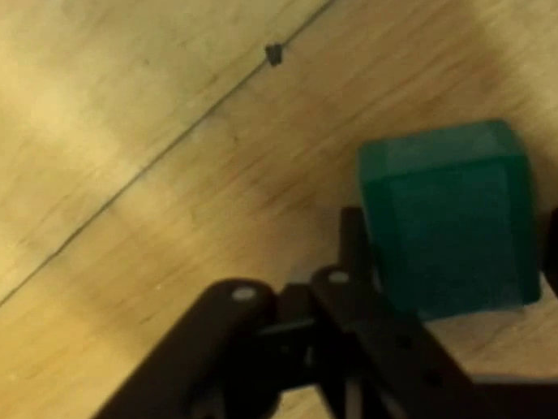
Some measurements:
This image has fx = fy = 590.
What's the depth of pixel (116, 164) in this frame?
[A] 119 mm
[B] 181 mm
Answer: B
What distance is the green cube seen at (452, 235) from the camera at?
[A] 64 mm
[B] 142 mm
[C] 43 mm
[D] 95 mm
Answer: B
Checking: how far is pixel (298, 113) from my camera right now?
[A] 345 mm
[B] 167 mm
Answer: B
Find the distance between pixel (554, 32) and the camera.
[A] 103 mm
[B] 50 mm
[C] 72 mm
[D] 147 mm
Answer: D
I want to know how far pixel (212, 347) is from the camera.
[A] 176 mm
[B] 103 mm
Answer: B
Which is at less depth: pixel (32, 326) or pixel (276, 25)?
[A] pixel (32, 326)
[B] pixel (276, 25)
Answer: B
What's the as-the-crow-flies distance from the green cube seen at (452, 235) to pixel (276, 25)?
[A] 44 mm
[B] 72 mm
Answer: B
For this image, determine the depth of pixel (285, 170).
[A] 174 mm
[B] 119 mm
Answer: A
